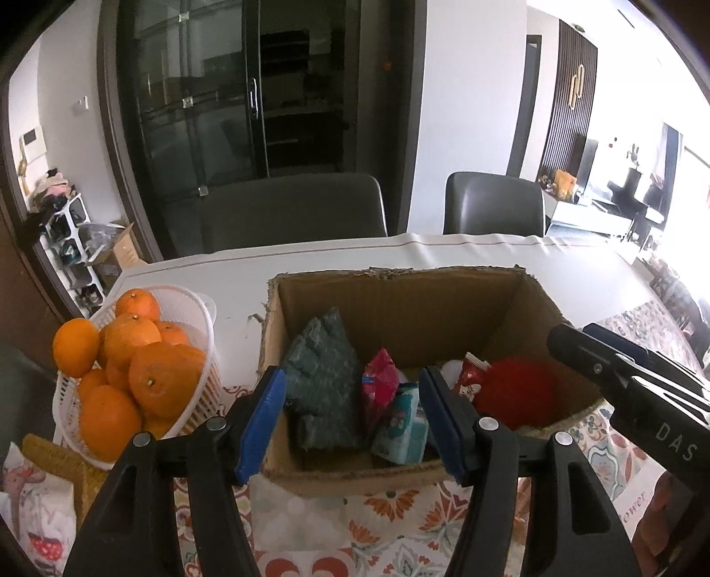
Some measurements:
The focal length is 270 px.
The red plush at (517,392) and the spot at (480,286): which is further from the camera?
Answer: the spot at (480,286)
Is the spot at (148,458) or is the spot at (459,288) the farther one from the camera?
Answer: the spot at (459,288)
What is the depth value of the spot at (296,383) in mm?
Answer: 179 mm
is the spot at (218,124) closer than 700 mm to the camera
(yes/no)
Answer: no
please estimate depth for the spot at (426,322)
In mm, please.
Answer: 253 mm
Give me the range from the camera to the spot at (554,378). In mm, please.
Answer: 180 mm
